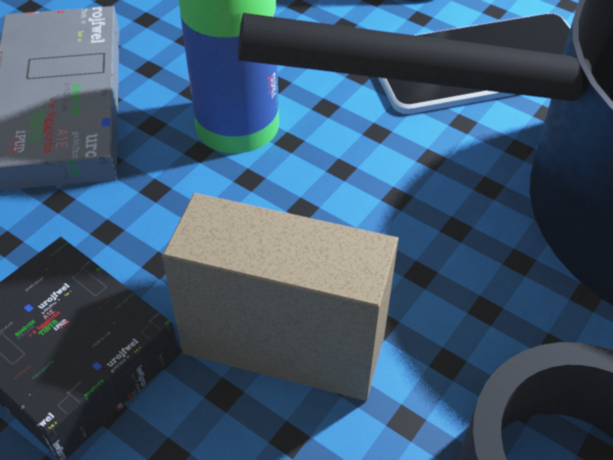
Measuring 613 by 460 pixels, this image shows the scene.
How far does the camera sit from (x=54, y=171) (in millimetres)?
491

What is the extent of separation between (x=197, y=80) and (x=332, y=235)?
167mm

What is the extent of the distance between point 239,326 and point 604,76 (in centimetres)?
29.8

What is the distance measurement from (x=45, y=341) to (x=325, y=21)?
0.333m

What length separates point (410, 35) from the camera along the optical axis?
0.388 meters

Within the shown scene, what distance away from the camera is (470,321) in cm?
43.9

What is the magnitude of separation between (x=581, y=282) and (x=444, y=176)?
0.106m

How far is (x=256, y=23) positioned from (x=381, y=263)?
4.84 inches

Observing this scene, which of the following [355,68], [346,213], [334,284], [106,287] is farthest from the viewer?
[346,213]

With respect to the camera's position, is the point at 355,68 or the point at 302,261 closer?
the point at 302,261

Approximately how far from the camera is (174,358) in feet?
1.385

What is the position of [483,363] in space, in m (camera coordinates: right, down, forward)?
(0.092, 0.070, 0.422)

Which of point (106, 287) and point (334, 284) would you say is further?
point (106, 287)

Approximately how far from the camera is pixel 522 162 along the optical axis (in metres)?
0.516

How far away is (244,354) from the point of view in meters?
0.407

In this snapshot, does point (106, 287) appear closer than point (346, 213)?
Yes

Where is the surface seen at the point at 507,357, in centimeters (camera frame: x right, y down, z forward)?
(10.5, 6.7, 42.5)

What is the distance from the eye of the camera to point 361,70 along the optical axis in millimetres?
385

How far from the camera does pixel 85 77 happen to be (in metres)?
0.533

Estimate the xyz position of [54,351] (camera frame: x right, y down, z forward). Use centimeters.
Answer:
(-12.1, 5.8, 39.0)

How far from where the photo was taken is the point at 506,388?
1.180 feet

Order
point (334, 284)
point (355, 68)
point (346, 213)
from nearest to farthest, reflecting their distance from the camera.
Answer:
point (334, 284)
point (355, 68)
point (346, 213)

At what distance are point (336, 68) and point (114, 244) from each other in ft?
0.576
